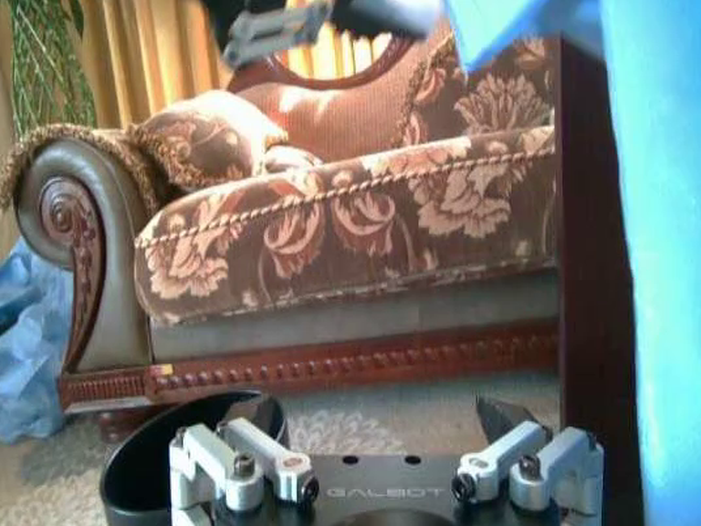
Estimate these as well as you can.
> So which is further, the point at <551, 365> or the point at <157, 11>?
the point at <157, 11>
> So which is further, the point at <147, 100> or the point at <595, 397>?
the point at <147, 100>
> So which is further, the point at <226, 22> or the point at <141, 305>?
the point at <141, 305>
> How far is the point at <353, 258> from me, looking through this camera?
approximately 0.891 m
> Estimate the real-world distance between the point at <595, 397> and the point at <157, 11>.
approximately 2.724 m
